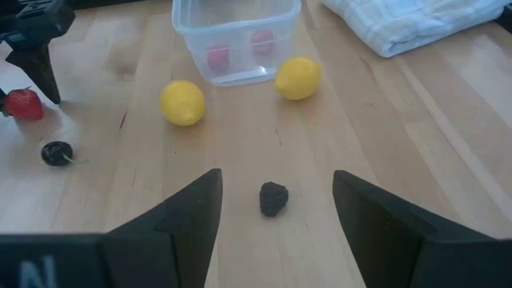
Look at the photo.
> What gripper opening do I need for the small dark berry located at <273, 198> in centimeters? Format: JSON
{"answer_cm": 2.3}
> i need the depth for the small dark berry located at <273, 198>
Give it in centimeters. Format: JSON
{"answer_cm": 20.7}
